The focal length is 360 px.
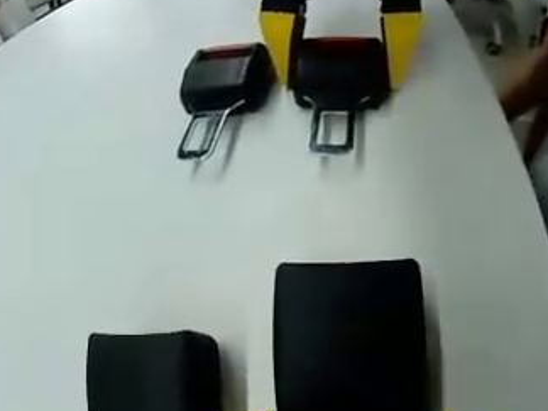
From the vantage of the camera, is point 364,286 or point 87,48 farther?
point 87,48

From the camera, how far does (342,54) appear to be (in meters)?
0.190

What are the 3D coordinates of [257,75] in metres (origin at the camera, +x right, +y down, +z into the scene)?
(-0.012, -0.078, 0.207)

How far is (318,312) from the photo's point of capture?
10.9 centimetres

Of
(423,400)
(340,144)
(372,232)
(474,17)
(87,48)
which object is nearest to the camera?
(423,400)

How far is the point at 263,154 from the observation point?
192mm

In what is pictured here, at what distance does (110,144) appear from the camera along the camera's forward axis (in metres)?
0.226

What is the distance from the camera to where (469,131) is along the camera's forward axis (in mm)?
176

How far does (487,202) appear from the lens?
0.499 ft

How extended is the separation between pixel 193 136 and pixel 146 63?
4.59 inches

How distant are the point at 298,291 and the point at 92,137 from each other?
0.668 feet

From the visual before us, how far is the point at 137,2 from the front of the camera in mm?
370

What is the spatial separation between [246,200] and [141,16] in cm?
29.6

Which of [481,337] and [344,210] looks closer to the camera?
[481,337]

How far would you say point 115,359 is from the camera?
0.391 feet

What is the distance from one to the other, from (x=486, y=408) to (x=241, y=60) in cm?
22.2

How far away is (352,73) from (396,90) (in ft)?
0.111

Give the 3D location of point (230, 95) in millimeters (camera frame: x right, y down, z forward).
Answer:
(-27, -64, 202)

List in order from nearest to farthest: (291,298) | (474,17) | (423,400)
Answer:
(423,400) → (291,298) → (474,17)

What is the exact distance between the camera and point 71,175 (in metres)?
0.221

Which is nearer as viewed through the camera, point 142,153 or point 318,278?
point 318,278

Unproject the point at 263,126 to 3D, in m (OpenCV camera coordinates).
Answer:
(-0.007, -0.046, 0.203)

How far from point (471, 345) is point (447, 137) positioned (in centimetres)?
11.1
